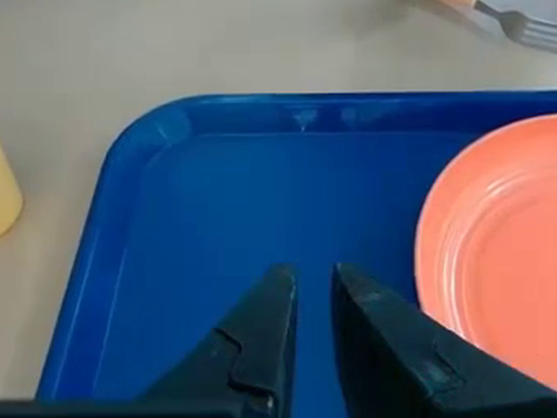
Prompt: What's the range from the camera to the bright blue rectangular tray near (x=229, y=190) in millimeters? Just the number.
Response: 356

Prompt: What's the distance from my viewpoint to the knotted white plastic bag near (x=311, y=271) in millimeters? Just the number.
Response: Not in frame.

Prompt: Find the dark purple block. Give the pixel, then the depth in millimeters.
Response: Not in view.

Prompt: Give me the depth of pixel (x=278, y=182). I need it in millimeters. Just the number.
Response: 359

